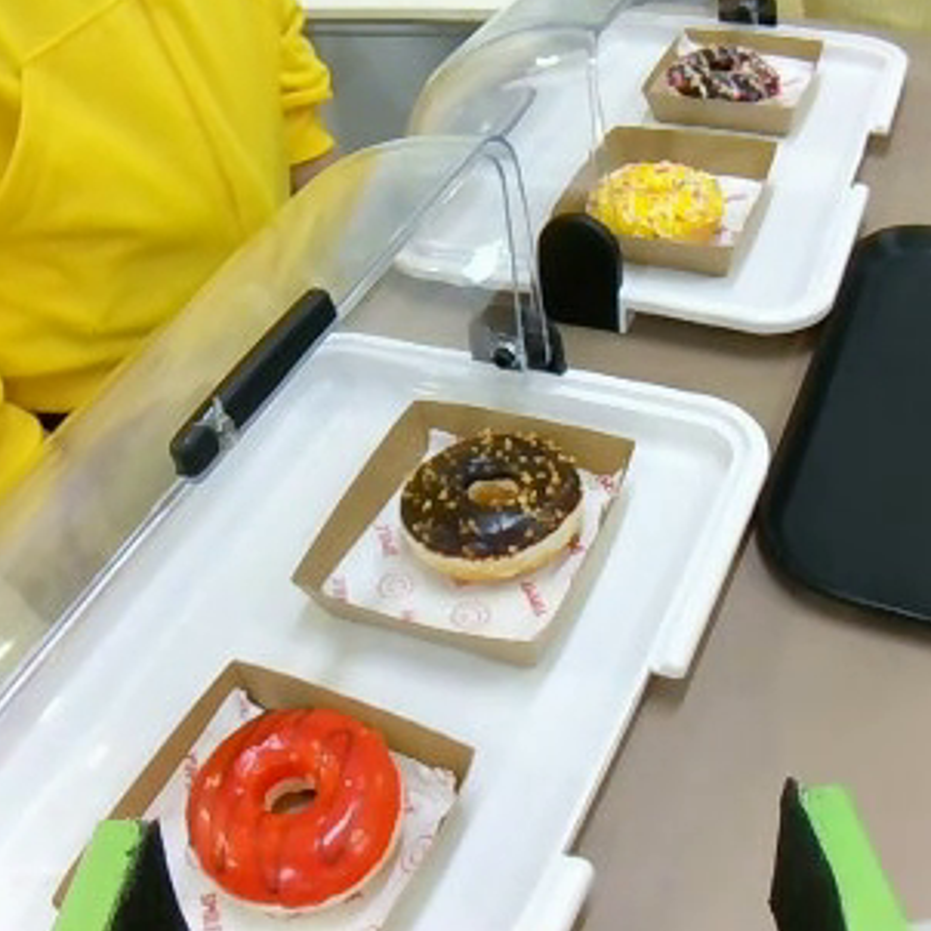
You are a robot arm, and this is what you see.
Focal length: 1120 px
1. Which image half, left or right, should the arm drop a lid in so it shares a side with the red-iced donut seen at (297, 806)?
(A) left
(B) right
(A) left
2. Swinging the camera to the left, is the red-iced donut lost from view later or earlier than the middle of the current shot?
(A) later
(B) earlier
(A) later
